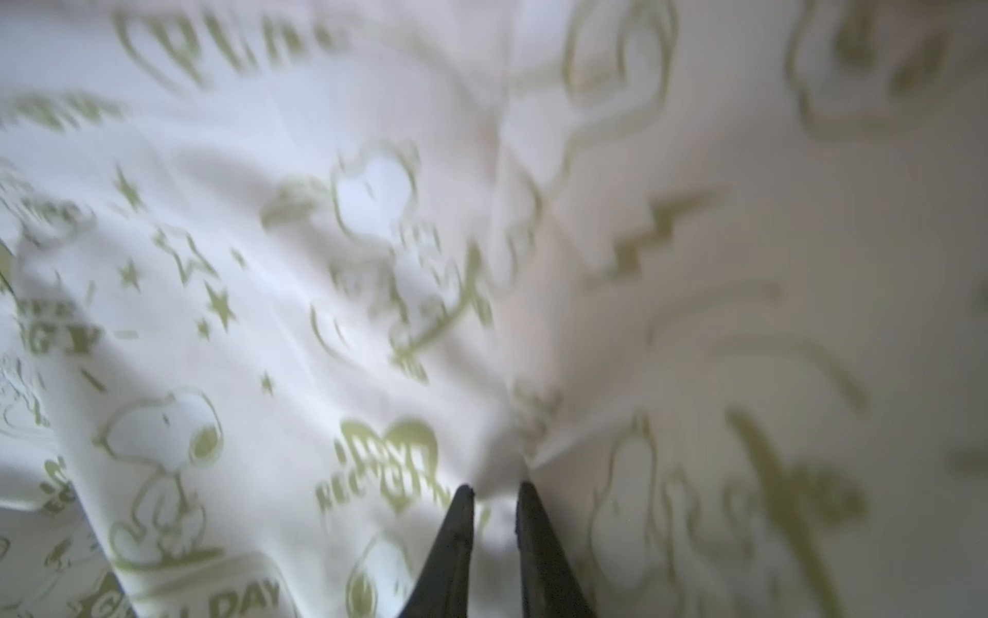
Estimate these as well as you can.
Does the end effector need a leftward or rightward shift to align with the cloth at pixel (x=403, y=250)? Left, no doubt.
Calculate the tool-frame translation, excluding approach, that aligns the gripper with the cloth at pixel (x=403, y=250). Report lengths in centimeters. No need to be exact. The gripper should go 2 centimeters to the left and 6 centimeters up.
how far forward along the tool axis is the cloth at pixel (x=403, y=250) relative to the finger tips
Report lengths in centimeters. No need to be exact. 2 centimeters in the pointing direction.
